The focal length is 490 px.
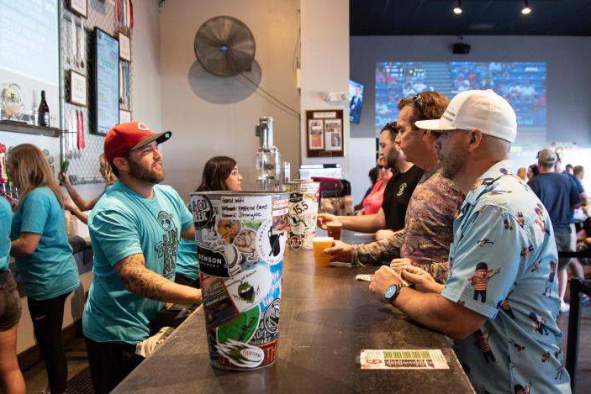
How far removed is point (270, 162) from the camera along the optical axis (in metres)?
4.11

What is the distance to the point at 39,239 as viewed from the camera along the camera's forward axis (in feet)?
10.0

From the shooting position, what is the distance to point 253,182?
6699mm

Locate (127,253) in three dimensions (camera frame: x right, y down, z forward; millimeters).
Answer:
(-573, 193, 1698)

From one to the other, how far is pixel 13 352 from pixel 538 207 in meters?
2.90

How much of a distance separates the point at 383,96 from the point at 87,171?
24.6ft

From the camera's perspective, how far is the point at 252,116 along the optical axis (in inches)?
257

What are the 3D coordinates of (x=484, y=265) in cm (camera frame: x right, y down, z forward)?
(43, 15, 108)

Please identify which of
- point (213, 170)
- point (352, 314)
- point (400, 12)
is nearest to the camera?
point (352, 314)

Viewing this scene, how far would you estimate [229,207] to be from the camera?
2.64 ft

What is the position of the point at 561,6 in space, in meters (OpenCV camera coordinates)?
(4.79, -3.44, 8.67)

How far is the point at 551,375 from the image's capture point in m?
1.18

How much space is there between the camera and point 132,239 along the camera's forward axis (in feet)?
5.70

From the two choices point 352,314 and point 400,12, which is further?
point 400,12

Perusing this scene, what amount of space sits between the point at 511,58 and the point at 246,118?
23.2ft

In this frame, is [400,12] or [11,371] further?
[400,12]

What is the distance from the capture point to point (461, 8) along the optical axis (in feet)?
28.7

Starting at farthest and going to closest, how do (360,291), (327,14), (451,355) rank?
(327,14) > (360,291) > (451,355)

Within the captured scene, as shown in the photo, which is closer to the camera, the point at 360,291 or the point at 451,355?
the point at 451,355

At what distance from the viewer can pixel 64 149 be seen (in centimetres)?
431

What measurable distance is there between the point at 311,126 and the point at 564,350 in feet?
11.5

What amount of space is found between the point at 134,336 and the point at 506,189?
1421 mm

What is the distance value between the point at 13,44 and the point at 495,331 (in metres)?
3.74
